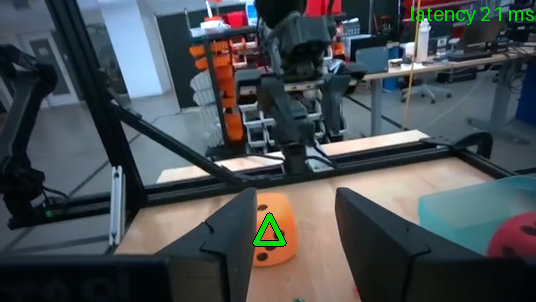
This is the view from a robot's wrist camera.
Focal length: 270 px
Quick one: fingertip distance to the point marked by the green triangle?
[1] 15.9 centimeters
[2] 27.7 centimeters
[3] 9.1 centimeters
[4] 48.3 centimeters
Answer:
2
